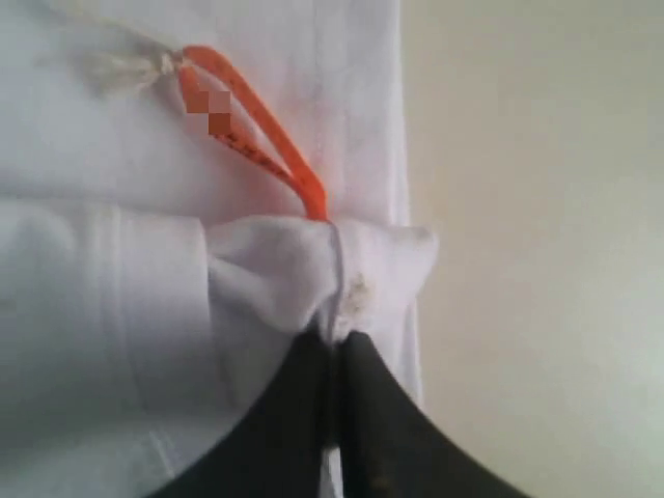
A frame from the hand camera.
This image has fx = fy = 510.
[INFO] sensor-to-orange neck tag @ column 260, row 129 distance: 5.1 inches
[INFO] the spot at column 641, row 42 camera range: 5.6 inches
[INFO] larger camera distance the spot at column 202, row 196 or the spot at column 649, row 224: the spot at column 649, row 224
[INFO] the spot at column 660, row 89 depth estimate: 5.7 inches
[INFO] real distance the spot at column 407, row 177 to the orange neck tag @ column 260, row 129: 1.6 inches
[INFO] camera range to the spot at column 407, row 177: 5.4 inches
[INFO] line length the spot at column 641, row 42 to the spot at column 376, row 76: 3.0 inches
